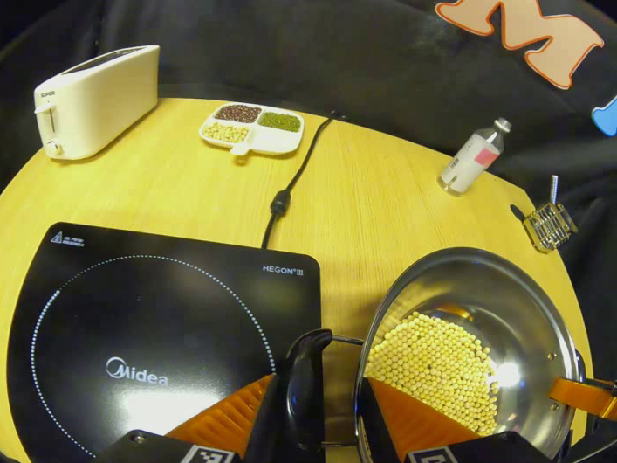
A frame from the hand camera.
> Tell me how far into the scene the surface at 432,345 sits, measured from the camera. Tell me briefly.
21.2cm from the camera.
> Would you say the surface at 542,134 is behind the surface at 152,308, depth-wise, from the camera's view?
Yep
> What's the camera's distance to the surface at 270,254? Tell me briefly.
Roughly 23.6cm.
> Next, the distance between the surface at 270,254 and the surface at 152,308. Tell me briefly.
~11.1cm
> From where this photo was taken, how far away is the surface at 451,217? Tell me briefly.
Maybe 43.7cm.
